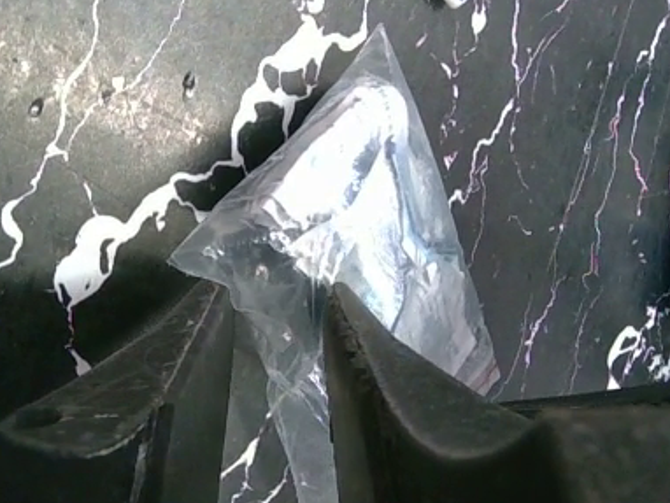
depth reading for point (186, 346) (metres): 0.10
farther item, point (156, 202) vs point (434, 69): point (434, 69)
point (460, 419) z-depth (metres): 0.08
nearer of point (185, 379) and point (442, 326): point (185, 379)
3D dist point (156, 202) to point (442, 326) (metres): 0.10
